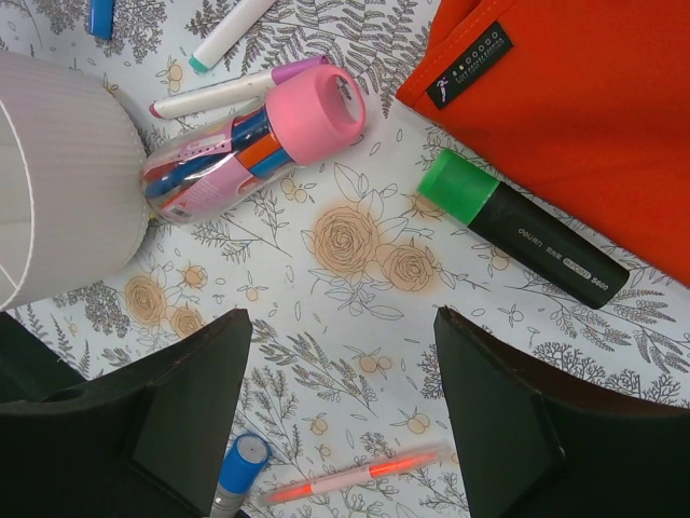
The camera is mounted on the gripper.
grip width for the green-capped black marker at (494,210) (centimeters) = 2.5
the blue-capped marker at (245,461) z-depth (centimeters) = 28.3
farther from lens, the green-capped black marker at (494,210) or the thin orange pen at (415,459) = thin orange pen
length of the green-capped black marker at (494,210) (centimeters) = 10.4
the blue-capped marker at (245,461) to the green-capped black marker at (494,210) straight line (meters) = 0.225
